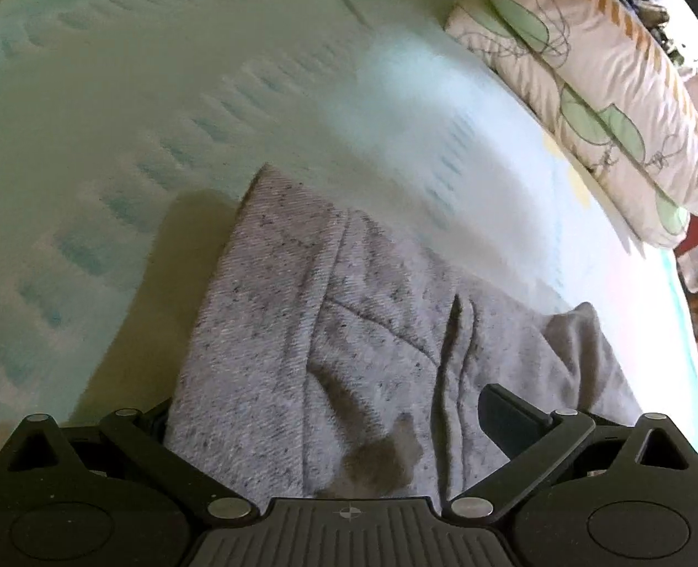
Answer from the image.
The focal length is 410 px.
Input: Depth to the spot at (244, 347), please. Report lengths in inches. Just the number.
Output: 4.7
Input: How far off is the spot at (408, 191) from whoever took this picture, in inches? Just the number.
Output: 10.2
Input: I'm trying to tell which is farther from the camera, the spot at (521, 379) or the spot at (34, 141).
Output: spot at (521, 379)
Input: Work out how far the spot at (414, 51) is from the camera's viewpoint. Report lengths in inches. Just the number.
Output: 15.8
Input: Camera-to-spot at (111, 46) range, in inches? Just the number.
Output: 6.7
